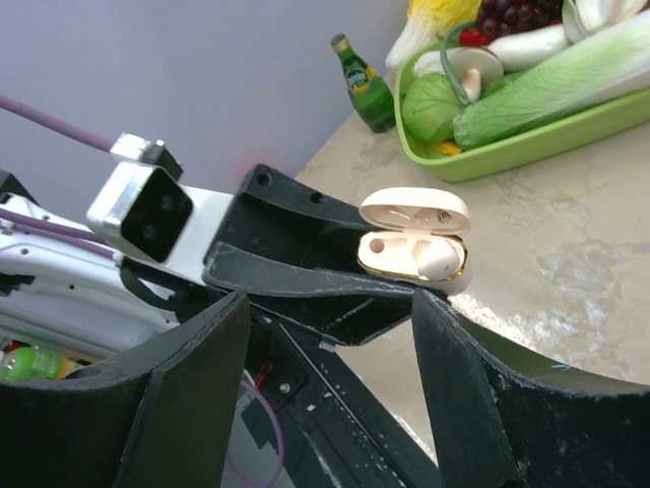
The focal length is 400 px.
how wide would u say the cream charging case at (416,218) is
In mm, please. 49 millimetres
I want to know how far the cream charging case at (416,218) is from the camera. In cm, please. 18.7 centimetres
